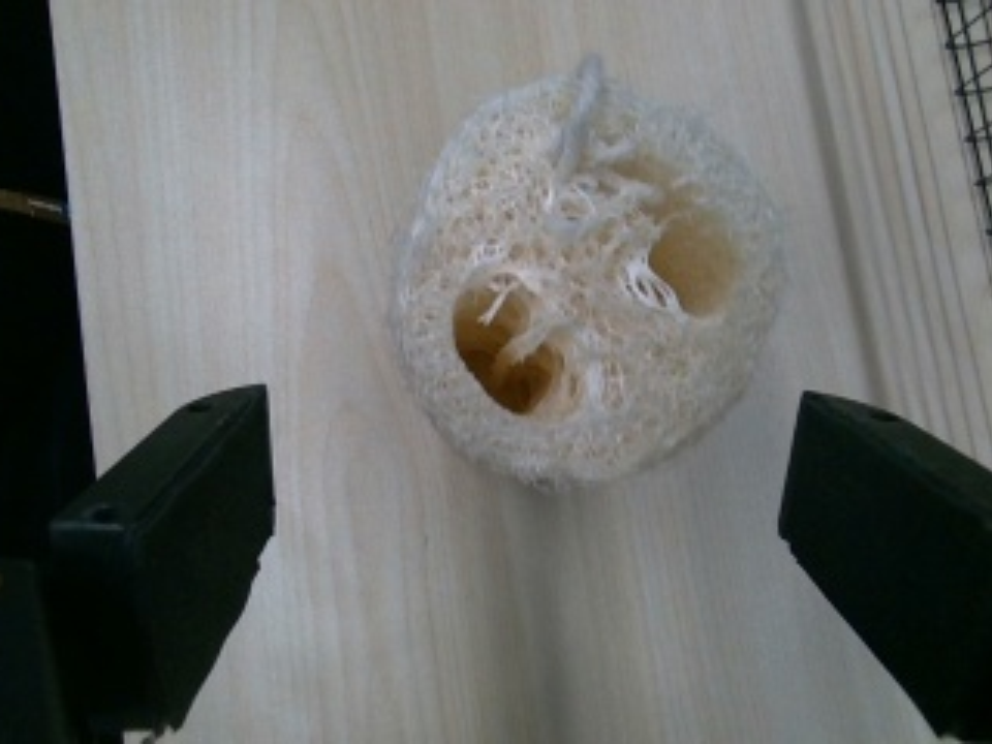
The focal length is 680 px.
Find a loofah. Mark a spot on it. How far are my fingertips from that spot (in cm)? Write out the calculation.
Where the fingertips would meet: at (513, 423), depth ≈ 11.2 cm
Loofah: at (590, 342), depth ≈ 10.2 cm
Forward = object depth - fingertip depth = 10.2 - 11.2 = -1.0 cm
Right of the fingertips ≈ 1.1 cm
Down from the fingertips ≈ -1.3 cm
Distance = sqrt(forward^2 + right^2 + down^2) = sqrt((-1.0)^2 + 1.1^2 + (-1.3)^2) = 2.0 cm
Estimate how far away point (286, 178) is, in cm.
18.5
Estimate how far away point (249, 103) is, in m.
0.187
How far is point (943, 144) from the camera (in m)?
0.180
